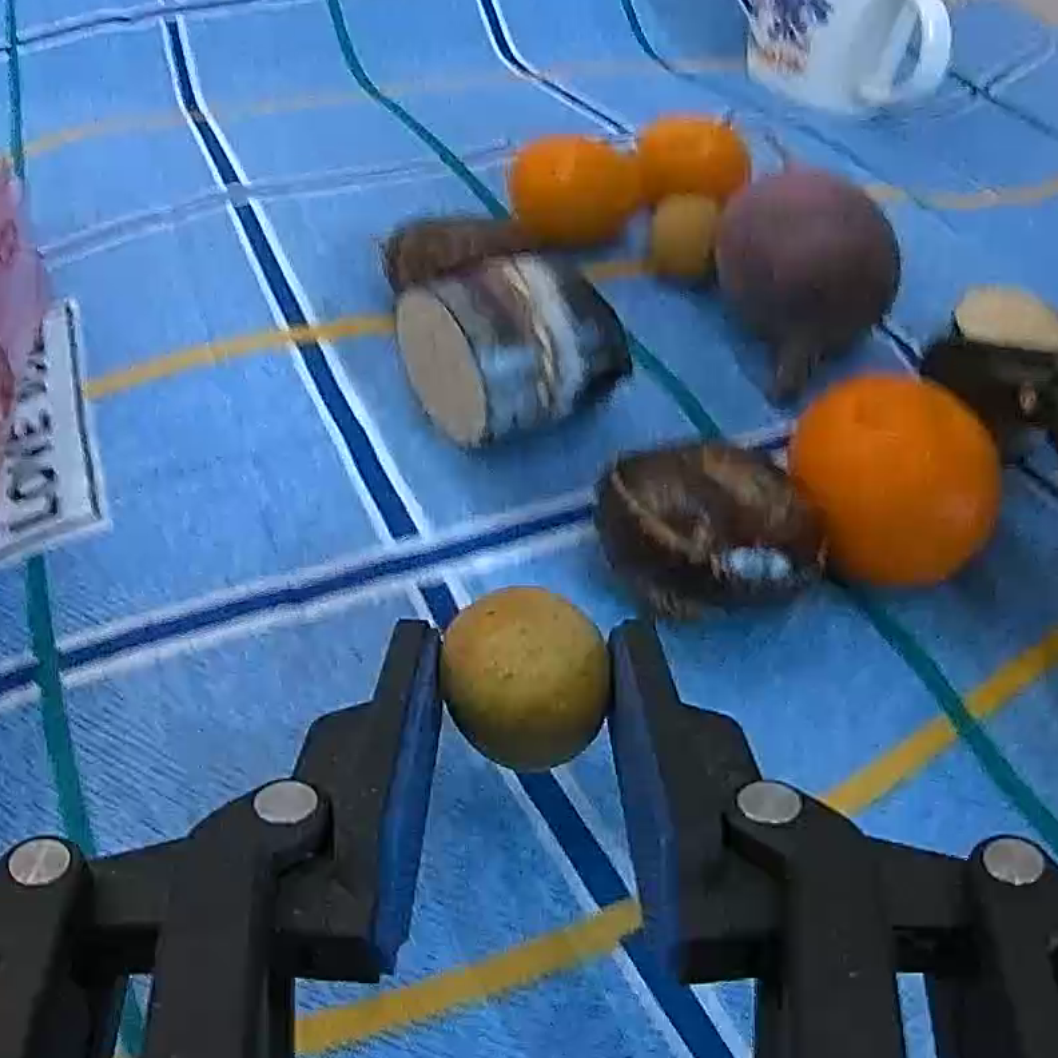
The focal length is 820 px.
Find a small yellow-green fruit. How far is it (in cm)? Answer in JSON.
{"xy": [525, 673], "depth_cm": 10.6}
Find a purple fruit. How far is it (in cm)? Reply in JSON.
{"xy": [808, 258], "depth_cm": 19.0}
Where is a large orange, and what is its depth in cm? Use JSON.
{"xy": [890, 457], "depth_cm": 14.6}
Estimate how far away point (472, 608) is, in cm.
11.6
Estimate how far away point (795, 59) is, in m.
0.351
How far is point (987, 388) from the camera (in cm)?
16.8
